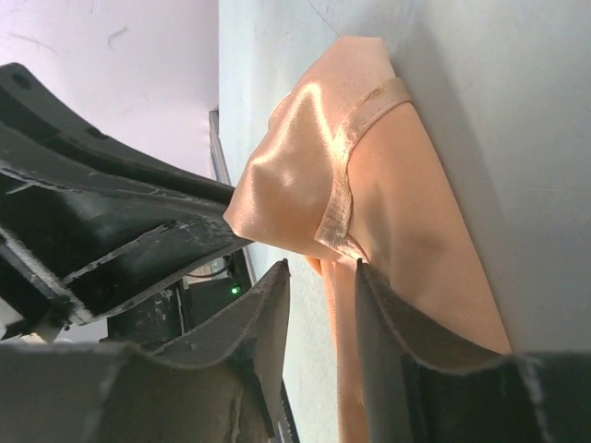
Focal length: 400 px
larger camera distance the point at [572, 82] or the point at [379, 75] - The point at [379, 75]
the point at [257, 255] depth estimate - 415 mm
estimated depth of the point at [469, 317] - 92 mm
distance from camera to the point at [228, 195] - 179 mm
